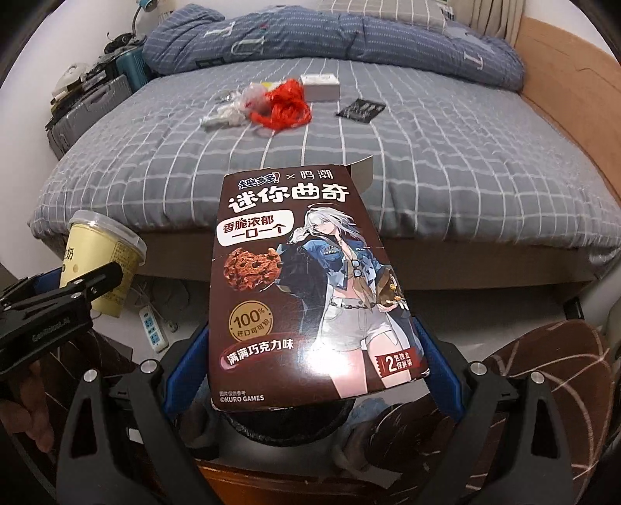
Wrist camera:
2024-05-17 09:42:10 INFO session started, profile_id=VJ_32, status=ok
What depth would a depth sensor at the camera report for point (334, 289) in cm?
Maybe 10.4 cm.
Distance of the brown cookie box @ (311, 288) from the lens in cm?
10.4 cm from the camera.
Depth estimate for the point @ (280, 424), please. (Unit: cm)
Around 34.2 cm.
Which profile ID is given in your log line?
VJ_32
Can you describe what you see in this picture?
I see a brown box of mini cookies held up in front of a bed with grey bedding, with a yellow cup held in a black gripper on the left.
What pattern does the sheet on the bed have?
It has a grid of white lines on grey.
